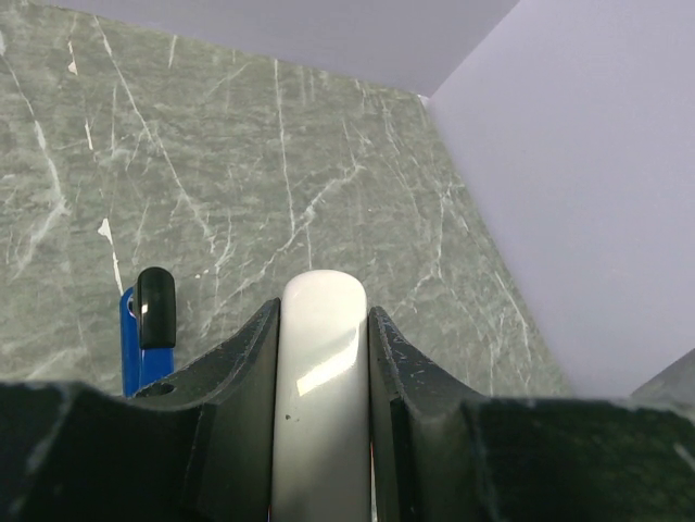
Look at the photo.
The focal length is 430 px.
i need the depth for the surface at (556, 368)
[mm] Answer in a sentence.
In this image, the depth of the surface at (556, 368) is roughly 678 mm.
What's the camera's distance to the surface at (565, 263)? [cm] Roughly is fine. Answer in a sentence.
In camera coordinates, the surface at (565, 263) has a depth of 69 cm.
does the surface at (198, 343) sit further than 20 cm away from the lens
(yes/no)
yes
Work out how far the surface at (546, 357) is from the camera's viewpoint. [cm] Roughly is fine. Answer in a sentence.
The distance from the camera to the surface at (546, 357) is 68 cm.
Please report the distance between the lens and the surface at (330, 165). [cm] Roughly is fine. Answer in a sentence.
In camera coordinates, the surface at (330, 165) has a depth of 60 cm.
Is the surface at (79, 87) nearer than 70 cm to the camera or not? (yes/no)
yes
